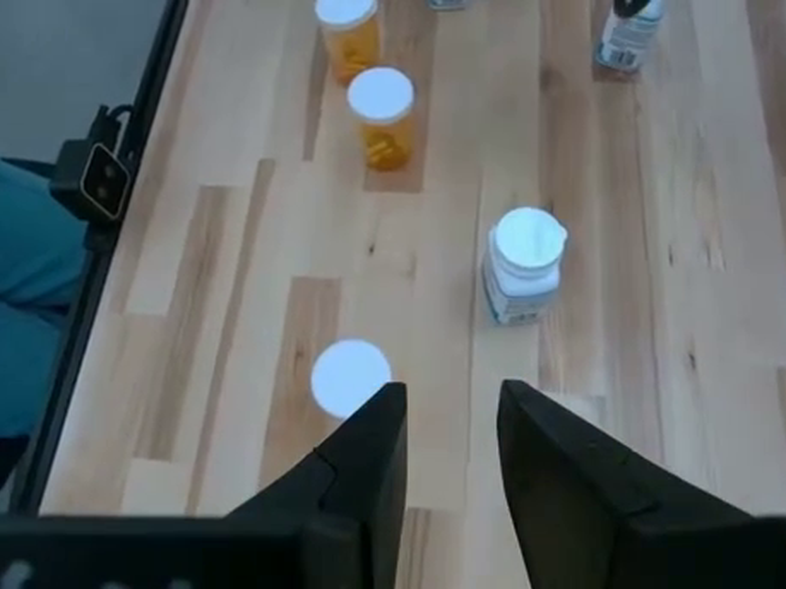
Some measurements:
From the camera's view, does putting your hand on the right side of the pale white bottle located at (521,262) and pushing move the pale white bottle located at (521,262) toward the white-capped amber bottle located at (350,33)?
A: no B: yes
B

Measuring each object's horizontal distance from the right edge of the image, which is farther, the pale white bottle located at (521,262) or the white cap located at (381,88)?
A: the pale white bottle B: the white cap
B

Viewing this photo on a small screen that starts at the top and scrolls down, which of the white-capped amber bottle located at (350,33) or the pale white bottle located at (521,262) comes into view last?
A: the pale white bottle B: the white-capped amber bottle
A

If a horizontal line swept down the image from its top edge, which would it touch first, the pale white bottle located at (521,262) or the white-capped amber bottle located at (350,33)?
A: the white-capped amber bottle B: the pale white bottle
A

